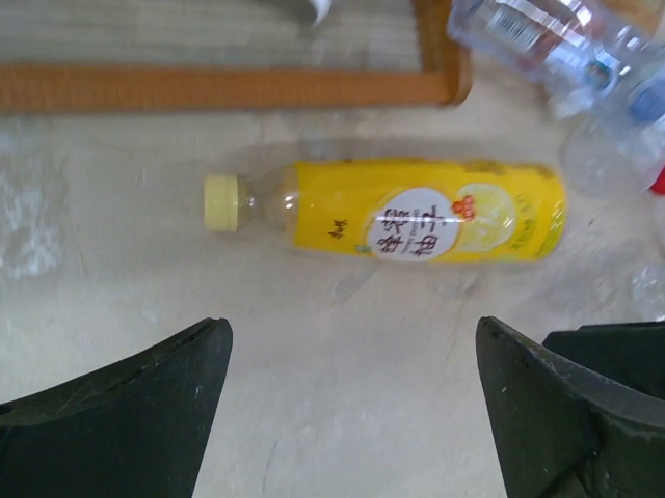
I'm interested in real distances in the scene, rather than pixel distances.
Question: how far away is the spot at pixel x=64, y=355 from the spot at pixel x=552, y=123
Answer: 382 mm

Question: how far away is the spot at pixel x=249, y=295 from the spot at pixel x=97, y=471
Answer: 187 mm

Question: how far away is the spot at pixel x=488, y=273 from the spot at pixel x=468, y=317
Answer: 39 mm

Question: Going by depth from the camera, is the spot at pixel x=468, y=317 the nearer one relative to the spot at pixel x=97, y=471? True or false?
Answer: False

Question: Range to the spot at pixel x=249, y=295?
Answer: 267 mm

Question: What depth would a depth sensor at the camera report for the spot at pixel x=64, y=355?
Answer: 232 mm

